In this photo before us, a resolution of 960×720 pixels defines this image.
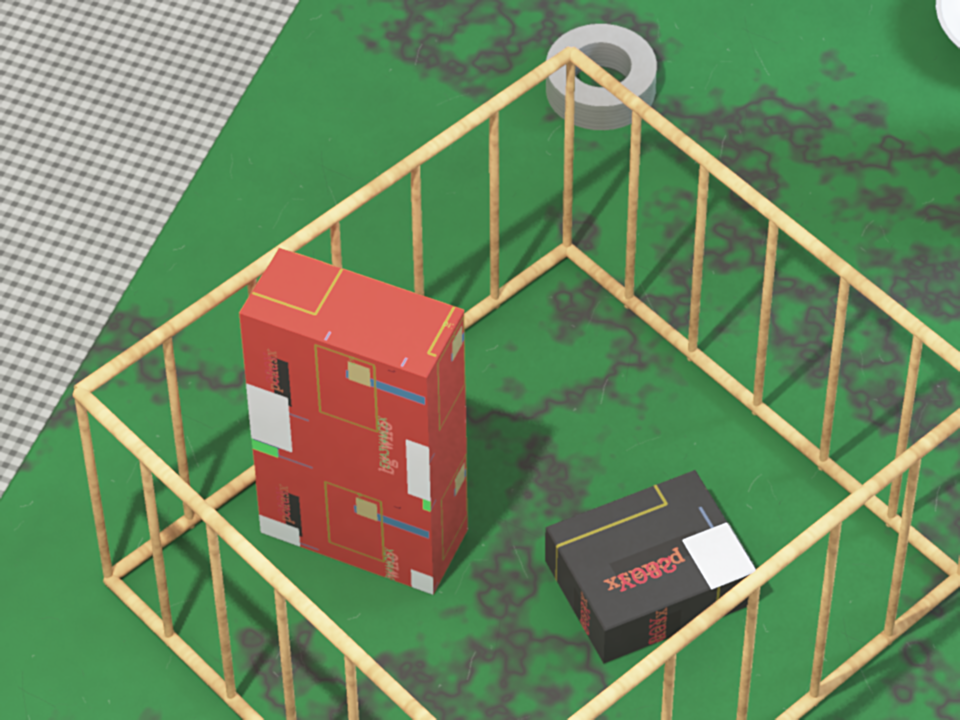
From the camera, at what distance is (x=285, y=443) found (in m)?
1.622

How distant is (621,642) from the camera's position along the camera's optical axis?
1638 millimetres

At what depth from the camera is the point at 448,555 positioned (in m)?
1.673

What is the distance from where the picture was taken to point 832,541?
1.525m

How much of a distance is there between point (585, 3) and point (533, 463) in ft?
1.007

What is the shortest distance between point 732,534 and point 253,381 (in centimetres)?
24.0

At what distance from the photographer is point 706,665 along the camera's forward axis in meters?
1.645

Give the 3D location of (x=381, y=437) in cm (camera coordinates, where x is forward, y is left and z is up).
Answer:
(158.5, 4.4, -3.5)

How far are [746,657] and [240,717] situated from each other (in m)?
0.248

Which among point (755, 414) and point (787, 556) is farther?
point (755, 414)

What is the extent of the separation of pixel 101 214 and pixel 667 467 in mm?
977

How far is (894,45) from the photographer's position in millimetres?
1882

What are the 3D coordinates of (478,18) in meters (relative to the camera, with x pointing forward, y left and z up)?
(1.895, 0.001, 0.184)

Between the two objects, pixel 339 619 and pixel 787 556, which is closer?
pixel 787 556

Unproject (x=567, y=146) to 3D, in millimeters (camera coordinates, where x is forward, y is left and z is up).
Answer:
(1727, -43, 105)

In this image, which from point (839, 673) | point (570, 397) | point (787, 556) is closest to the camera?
point (787, 556)

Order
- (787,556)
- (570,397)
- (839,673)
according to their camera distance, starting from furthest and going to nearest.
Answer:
(570,397)
(839,673)
(787,556)

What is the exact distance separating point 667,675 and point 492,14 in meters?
0.526

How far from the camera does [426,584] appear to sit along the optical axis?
5.462 ft

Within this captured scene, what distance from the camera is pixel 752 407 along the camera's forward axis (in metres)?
1.729

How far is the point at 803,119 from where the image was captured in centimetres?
185.0

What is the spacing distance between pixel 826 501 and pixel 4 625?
1.304 feet
